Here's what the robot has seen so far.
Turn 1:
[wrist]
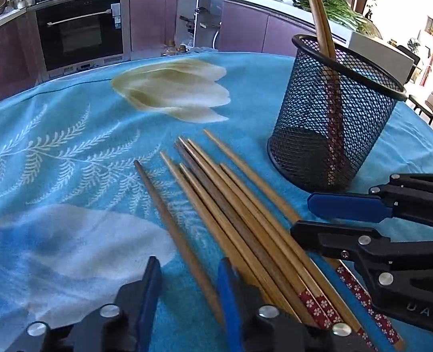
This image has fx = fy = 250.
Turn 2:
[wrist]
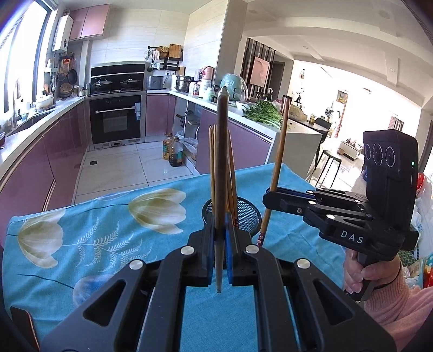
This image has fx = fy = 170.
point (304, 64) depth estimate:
367.4 cm
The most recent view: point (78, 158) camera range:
140.6 cm
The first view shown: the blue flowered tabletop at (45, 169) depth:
15.4 cm
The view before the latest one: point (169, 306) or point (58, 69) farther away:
Point (58, 69)
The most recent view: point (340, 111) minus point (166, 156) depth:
255.9 cm
